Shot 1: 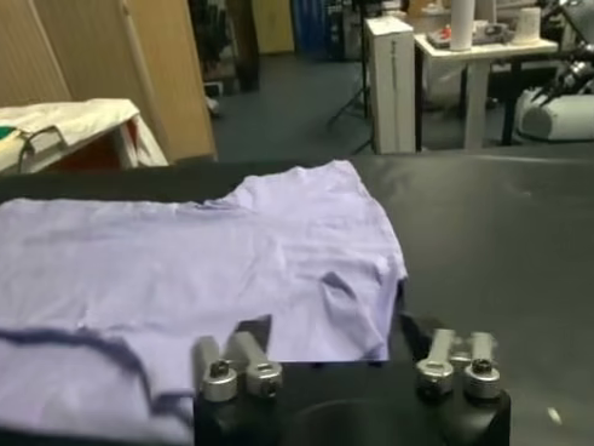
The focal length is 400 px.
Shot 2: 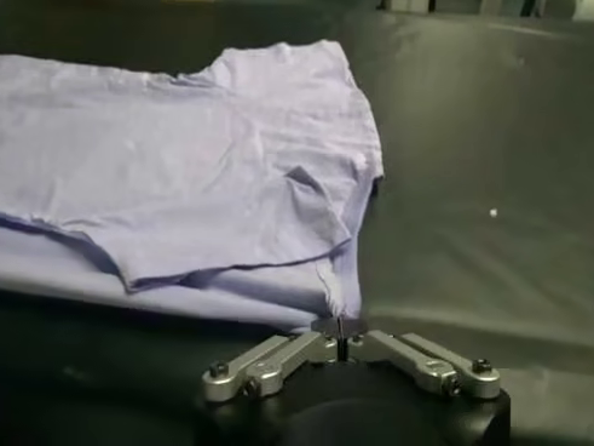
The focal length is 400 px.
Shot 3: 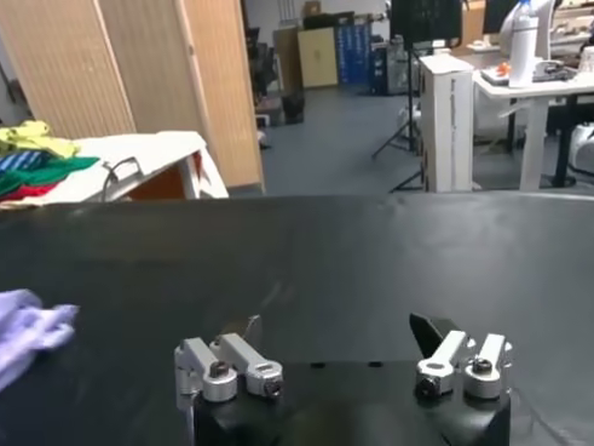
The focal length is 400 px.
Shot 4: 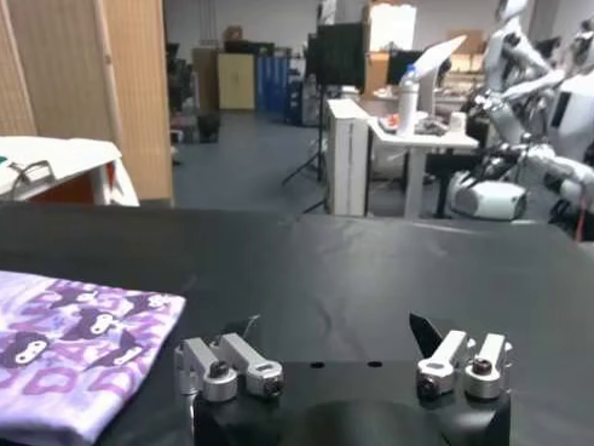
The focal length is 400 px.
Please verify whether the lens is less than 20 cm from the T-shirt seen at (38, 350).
no
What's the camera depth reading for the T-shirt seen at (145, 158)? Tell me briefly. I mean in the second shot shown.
Looks like 35.6 cm.
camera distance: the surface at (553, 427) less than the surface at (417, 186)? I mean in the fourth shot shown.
yes
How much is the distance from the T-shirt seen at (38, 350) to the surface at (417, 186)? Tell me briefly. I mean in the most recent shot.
147.2 cm or so.
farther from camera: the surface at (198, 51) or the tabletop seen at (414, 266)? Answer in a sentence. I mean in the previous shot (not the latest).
I think the surface at (198, 51).
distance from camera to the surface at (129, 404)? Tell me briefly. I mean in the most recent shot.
34.8 cm or so.
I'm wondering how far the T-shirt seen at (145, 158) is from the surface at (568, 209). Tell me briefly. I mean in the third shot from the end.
35.8 cm
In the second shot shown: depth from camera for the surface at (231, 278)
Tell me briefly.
Somewhere near 25.3 cm.
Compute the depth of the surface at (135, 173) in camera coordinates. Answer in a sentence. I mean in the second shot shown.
It's 34.2 cm away.
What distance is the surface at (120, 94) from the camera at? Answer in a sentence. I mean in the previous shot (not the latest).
The surface at (120, 94) sits about 236.7 cm away.
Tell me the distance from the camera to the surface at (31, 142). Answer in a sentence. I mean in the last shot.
That's 128.5 cm.
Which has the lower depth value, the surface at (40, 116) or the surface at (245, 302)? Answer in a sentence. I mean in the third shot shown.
That's the surface at (245, 302).
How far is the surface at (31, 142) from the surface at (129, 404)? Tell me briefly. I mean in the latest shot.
Around 123.1 cm, point to point.
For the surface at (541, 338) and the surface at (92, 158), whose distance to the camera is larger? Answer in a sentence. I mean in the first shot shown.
The surface at (92, 158) sits farther back.
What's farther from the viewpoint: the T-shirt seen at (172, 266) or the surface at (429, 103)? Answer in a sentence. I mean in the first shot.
That would be the surface at (429, 103).
